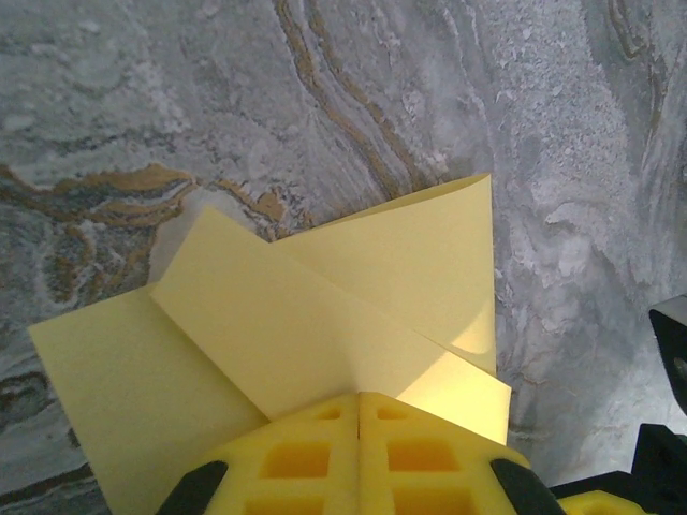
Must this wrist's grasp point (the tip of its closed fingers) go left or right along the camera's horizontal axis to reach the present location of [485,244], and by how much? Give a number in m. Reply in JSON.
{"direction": "right", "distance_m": 0.036}

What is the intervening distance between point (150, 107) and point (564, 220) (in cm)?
13.2

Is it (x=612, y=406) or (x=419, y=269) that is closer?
(x=419, y=269)

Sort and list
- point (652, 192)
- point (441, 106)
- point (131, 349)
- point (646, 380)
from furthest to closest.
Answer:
point (646, 380), point (652, 192), point (441, 106), point (131, 349)

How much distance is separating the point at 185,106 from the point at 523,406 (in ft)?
0.460

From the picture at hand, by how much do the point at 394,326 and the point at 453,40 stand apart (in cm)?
6.7

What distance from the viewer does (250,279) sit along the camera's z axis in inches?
2.86

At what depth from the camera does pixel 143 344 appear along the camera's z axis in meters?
0.064

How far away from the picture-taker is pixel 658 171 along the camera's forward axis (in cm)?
19.4

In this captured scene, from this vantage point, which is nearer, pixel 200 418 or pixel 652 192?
pixel 200 418

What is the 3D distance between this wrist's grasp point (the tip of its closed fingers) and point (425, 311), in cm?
3.0

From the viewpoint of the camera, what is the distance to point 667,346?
0.130m

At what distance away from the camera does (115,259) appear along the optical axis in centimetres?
6.1

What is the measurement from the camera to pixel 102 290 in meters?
0.060

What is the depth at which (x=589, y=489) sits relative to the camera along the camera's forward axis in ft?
0.461

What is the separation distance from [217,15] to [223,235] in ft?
0.111

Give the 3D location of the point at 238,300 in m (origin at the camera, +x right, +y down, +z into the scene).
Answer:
(-0.019, 0.007, 0.072)

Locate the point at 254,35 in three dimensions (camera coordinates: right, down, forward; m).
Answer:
(-0.015, -0.036, 0.068)

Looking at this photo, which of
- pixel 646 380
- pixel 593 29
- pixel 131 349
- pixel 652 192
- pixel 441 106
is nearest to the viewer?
pixel 131 349

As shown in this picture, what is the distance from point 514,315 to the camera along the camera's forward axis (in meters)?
0.133

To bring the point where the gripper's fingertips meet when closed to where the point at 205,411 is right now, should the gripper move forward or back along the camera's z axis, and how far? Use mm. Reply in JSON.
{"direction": "back", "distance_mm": 21}

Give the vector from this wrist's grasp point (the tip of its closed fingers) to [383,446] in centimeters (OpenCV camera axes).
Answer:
(0.4, -0.4, -2.5)

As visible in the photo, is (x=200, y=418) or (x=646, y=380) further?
(x=646, y=380)

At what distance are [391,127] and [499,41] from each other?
0.044 meters

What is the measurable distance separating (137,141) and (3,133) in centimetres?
1.5

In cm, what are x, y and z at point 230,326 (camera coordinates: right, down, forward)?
(-2.0, 1.2, 7.2)

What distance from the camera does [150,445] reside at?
0.067 metres
